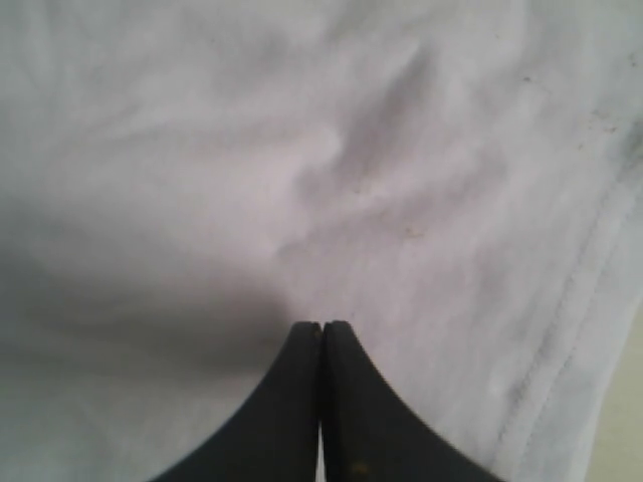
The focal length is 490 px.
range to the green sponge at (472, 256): Can't see any green sponge.
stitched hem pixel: (573, 312)
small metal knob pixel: Not in this picture.
